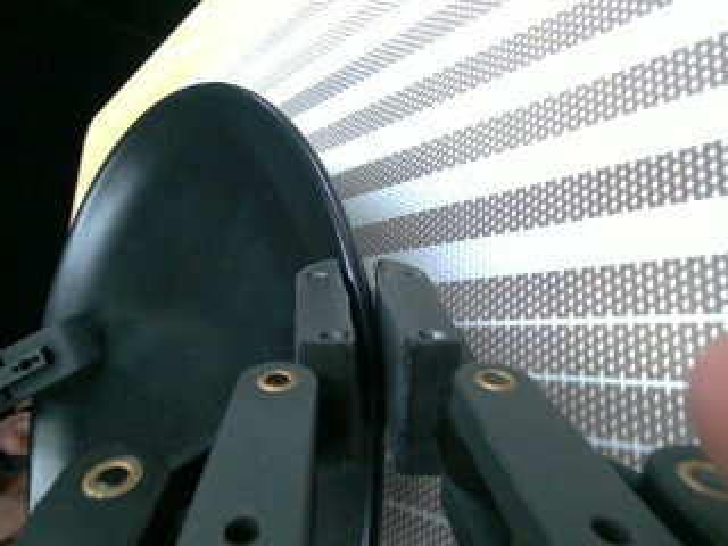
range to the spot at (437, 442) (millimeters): 78
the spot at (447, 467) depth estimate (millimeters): 76
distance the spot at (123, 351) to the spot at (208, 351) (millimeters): 56
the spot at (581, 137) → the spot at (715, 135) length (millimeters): 26
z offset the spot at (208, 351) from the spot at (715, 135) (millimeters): 72
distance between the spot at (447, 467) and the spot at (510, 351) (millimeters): 57
